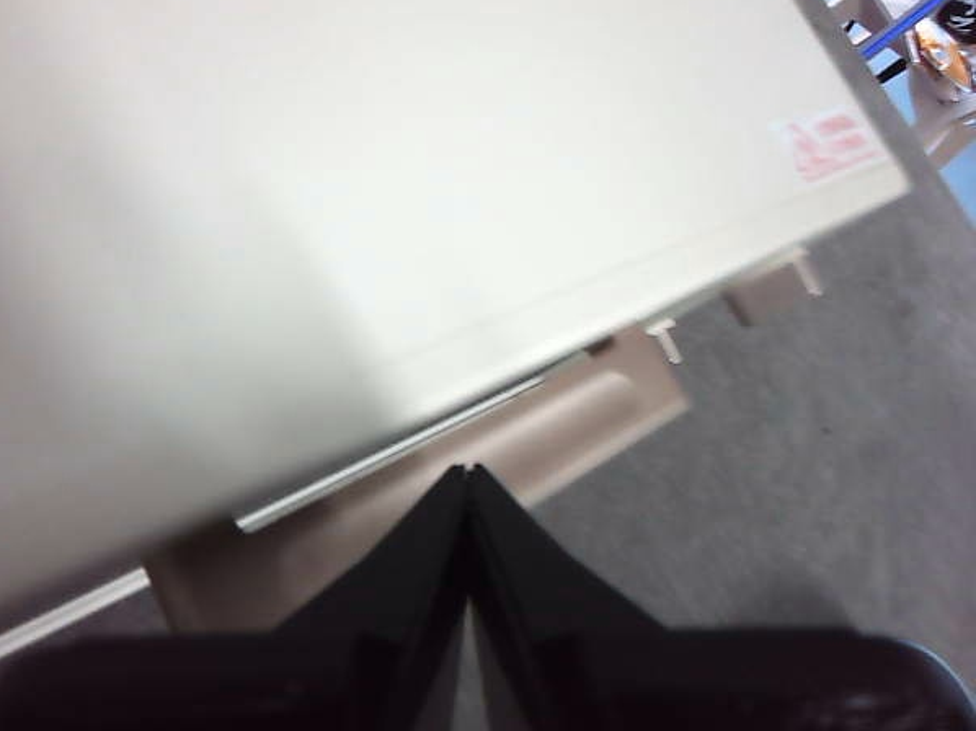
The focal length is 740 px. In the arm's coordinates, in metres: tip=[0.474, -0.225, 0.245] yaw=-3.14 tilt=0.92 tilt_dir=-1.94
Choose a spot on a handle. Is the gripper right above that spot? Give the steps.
Handle: pixel (385, 503)
Going straight down, the gripper lands at: (427, 542)
Error right in the picture ≈ -0.004 m
Error up in the picture ≈ 0.010 m
Picture right, in the arm's axes = (cos(yaw), sin(yaw)) = (cos(-3.14), sin(-3.14)) = (-1.000, -0.002)
Picture up, in the arm's axes = (-sin(yaw), cos(yaw)) = (0.002, -1.000)
Move = error right × picture right + error up × picture up = -0.004 × (-1.000, -0.002) + 0.010 × (0.002, -1.000) = (0.004, -0.010) m
Target = tip + move = (0.474, -0.225) + (0.004, -0.010) = (0.478, -0.235) m
Length of the move = √(0.004² + (-0.010)²) = 0.011 m
Lined up (within 0.02 m)? 0.011 < 0.02, so yes
